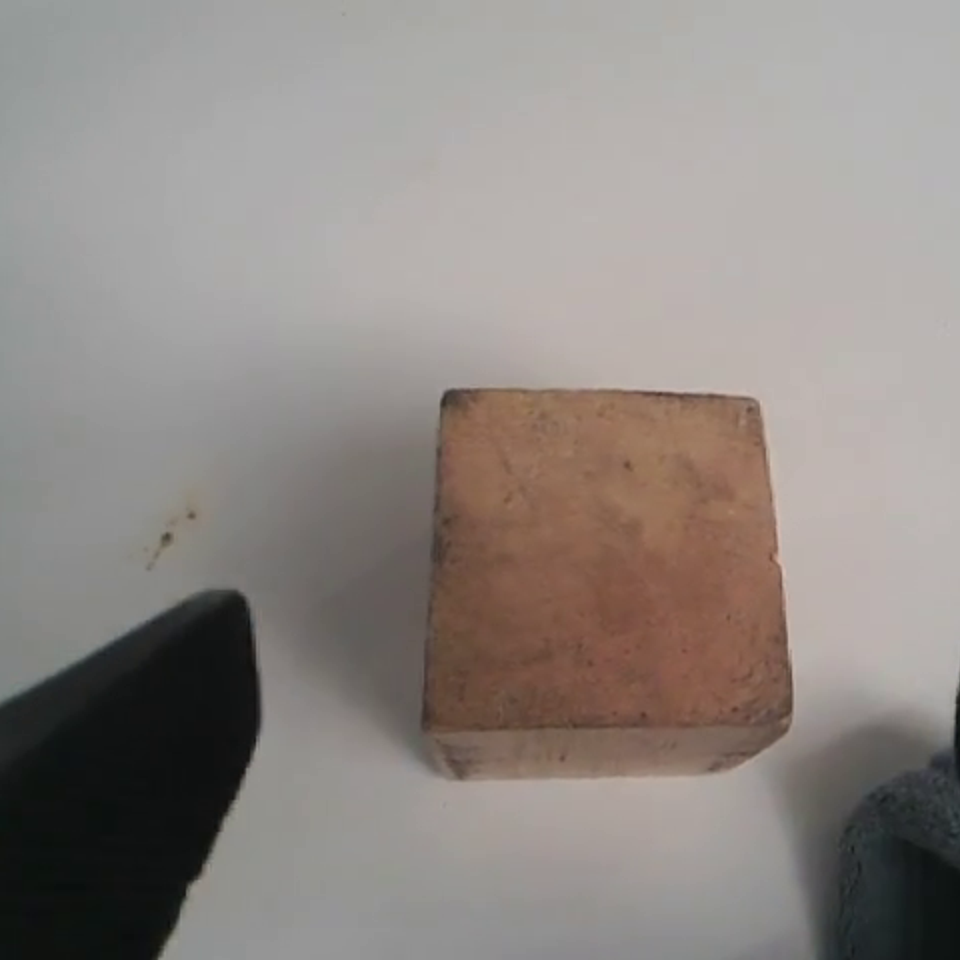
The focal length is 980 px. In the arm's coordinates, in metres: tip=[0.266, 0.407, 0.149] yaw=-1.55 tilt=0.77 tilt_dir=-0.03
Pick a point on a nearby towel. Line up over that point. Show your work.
Nearby towel: at (889, 873)
Spot straight below the gripper: (556, 806)
Offset right in the image ≈ 0.084 m
Offset up in the image ≈ -0.016 m
Image right, in the arm's axes = (cos(yaw), sin(yaw)) = (cos(-1.55), sin(-1.55)) = (0.021, -1.000)
Image up, in the arm's axes = (-sin(yaw), cos(yaw)) = (1.000, 0.021)
Move = offset right × image right + offset up × image up = 0.084 × (0.021, -1.000) + (-0.016) × (1.000, 0.021) = (-0.014, -0.084) m
Target = tip + move = (0.266, 0.407) + (-0.014, -0.084) = (0.252, 0.323) m
Length of the move = √((-0.014)² + (-0.084)²) = 0.085 m
Lined up before the move (within 0.02 m)? 0.085 ≥ 0.02, so no
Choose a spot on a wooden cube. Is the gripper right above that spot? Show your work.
Wooden cube: at (603, 571)
Spot straight below the gripper: (556, 806)
Offset right in the image ≈ 0.006 m
Offset up in the image ≈ 0.044 m
Image right, in the arm's axes = (cos(yaw), sin(yaw)) = (cos(-1.55), sin(-1.55)) = (0.021, -1.000)
Image up, in the arm's axes = (-sin(yaw), cos(yaw)) = (1.000, 0.021)
Move = offset right × image right + offset up × image up = 0.006 × (0.021, -1.000) + 0.044 × (1.000, 0.021) = (0.044, -0.005) m
Target = tip + move = (0.266, 0.407) + (0.044, -0.005) = (0.310, 0.402) m
Length of the move = √(0.044² + (-0.005)²) = 0.044 m
Lined up (within 0.02 m)? 0.044 ≥ 0.02, so no
